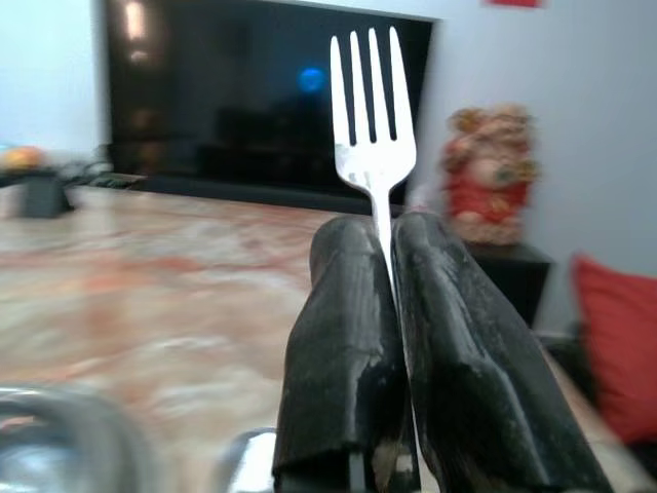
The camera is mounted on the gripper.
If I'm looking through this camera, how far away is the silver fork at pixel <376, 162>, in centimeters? about 11.7 centimeters
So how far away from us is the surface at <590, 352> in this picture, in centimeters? about 84.4 centimeters
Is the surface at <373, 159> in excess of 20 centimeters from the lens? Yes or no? no
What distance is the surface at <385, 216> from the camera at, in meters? about 0.108 meters
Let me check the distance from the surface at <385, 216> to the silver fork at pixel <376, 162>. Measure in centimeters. about 1.8 centimeters
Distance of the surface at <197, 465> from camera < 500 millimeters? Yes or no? yes
